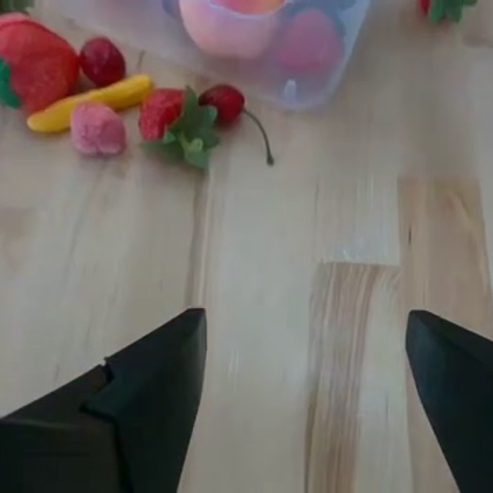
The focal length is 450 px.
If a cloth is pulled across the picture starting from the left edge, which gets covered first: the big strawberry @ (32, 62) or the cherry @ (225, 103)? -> the big strawberry
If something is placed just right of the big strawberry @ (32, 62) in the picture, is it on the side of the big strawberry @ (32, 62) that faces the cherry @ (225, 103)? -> yes
